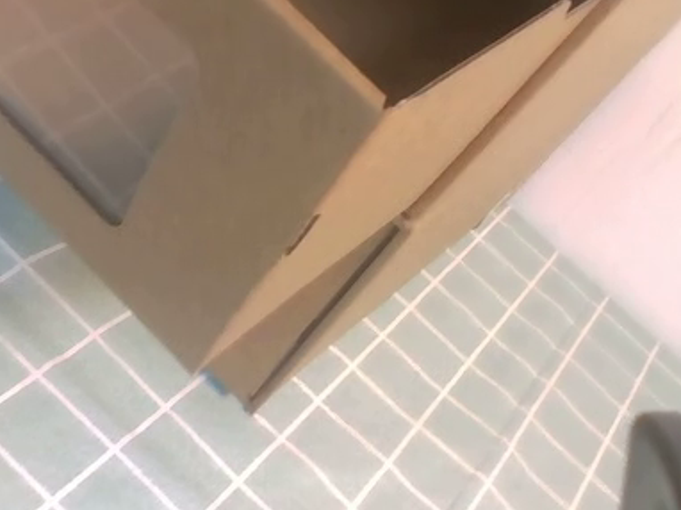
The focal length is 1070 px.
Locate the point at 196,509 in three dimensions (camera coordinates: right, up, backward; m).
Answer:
(-0.062, -0.111, -0.464)

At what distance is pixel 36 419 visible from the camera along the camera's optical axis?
0.451m

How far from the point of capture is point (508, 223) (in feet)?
2.543

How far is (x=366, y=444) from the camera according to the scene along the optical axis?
548 mm

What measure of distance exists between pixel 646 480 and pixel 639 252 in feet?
2.189

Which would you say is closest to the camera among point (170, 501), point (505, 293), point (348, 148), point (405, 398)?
point (348, 148)

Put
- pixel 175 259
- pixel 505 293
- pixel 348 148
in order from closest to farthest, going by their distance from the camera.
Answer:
pixel 348 148, pixel 175 259, pixel 505 293

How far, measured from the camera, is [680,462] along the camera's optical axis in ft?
0.323

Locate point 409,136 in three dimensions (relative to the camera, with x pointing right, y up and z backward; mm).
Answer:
(18, 31, -286)

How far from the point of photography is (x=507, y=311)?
70.0 centimetres

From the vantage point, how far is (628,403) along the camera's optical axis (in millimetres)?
702

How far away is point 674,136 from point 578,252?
0.357 feet

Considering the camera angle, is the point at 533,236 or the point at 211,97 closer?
the point at 211,97

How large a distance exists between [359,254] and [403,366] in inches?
6.67

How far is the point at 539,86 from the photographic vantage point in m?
0.392

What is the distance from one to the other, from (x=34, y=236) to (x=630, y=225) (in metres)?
0.412

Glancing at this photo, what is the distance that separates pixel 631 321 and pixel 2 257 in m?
0.459

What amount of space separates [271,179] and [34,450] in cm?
22.6

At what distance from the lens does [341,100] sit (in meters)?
0.244

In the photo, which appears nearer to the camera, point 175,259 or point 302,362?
point 175,259

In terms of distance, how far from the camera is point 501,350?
668mm

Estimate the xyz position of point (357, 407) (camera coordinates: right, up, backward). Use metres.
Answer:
(0.009, -0.080, -0.563)

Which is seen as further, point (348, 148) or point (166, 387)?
point (166, 387)
